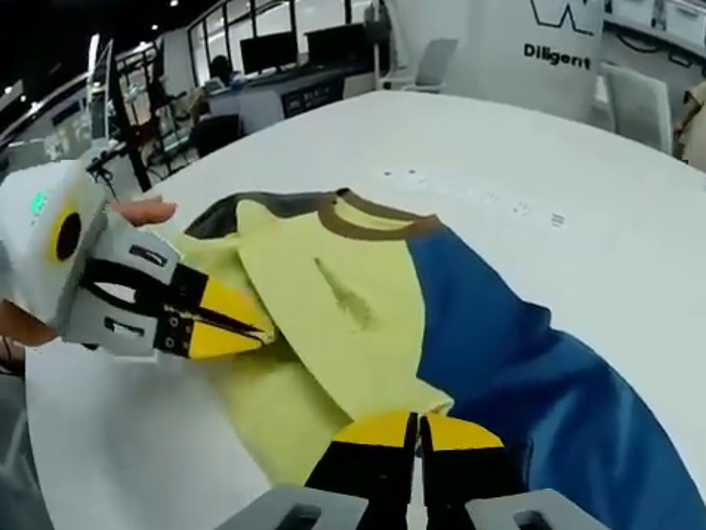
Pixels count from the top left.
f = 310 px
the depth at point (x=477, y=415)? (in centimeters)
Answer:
Point (x=477, y=415) lies at roughly 14.8 centimeters from the camera.
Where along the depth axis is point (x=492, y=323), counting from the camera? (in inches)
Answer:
Seen from the camera, point (x=492, y=323) lies at a depth of 8.0 inches.
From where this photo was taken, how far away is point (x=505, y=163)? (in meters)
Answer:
In camera coordinates, point (x=505, y=163) has a depth of 0.410 meters.
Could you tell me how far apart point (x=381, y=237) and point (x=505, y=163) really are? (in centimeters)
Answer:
In the real scene, point (x=381, y=237) and point (x=505, y=163) are separated by 26.0 centimeters, point to point.
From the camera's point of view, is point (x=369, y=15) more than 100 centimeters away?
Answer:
Yep
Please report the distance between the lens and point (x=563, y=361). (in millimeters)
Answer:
Point (x=563, y=361) sits 155 millimeters from the camera.
